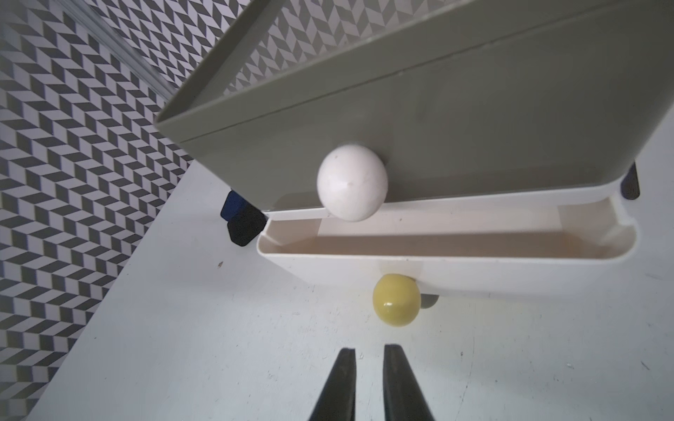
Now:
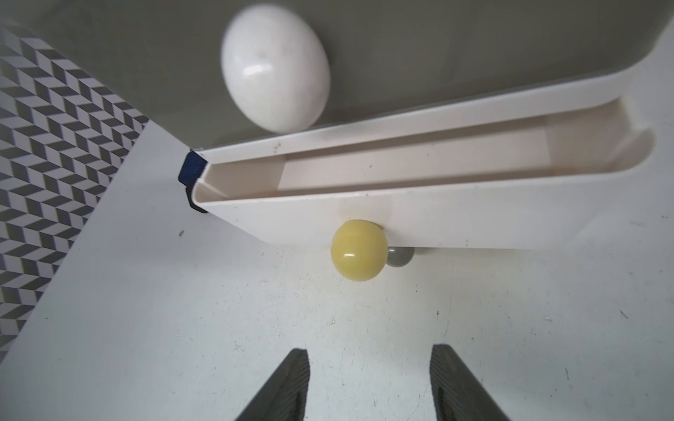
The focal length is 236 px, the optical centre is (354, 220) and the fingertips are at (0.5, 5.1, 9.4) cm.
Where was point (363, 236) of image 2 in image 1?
[400, 288]
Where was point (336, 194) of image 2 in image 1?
[382, 257]
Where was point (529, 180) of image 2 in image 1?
[540, 259]
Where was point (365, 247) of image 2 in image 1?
[402, 298]
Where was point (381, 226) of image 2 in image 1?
[414, 278]
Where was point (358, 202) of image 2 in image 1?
[399, 263]
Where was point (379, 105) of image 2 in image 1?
[419, 193]
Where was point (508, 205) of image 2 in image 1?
[523, 271]
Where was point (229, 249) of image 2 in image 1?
[263, 281]
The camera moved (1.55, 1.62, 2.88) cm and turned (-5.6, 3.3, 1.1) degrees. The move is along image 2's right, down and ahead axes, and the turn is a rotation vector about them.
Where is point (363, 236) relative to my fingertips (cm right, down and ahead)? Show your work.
Same point in image 1: (400, 288)
Lens distortion: small, but non-square pixels can throw off triangulation
Depth ≈ 11.3 cm
Right of the camera = (x − centre x) × depth / focal length = (363 − 354) × 11.3 / 236 = 0.4 cm
Down from the camera = (y − centre y) × depth / focal length = (236 − 220) × 11.3 / 236 = 0.8 cm
Offset = (right, down, depth) − fingertips = (0.4, 0.8, 11.3) − (0.5, 5.1, 9.4) = (-0.1, -4.3, 1.9) cm
Between the fingers? no
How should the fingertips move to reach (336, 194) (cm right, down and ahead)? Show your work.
Same point in image 1: (382, 257)
Lens distortion: small, but non-square pixels can throw off triangulation
Depth ≈ 10.5 cm
Right of the camera ≈ -0.8 cm
Down from the camera ≈ -1.0 cm
Offset = (right, down, depth) − fingertips = (-0.8, -1.0, 10.5) − (0.5, 5.1, 9.4) = (-1.3, -6.1, 1.1) cm
Between the fingers? no
